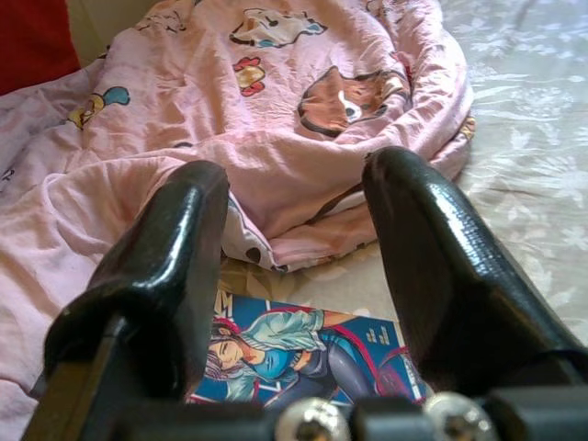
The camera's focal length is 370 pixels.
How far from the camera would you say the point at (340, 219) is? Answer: about 38.5 centimetres
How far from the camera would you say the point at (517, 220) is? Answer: about 40.2 centimetres
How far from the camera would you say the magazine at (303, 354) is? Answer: about 31.1 centimetres
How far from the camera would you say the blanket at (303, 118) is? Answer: about 52.6 centimetres
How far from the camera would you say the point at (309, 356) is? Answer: about 30.9 centimetres
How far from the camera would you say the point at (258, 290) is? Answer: about 36.4 centimetres
